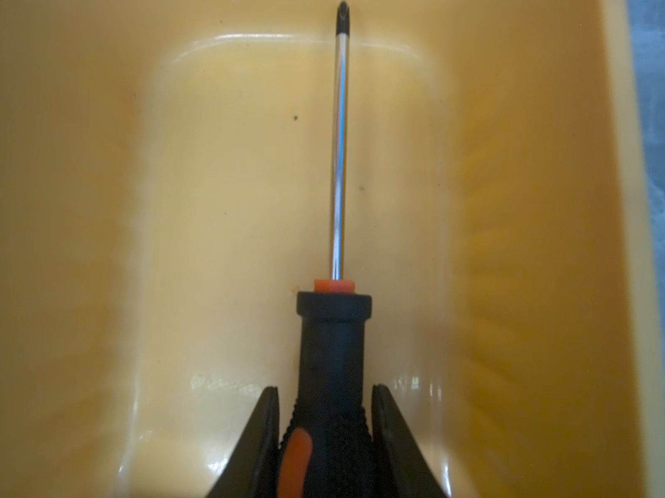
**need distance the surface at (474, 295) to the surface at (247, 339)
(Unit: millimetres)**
94

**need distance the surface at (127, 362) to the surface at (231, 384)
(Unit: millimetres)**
43

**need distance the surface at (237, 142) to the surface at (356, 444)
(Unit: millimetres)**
117

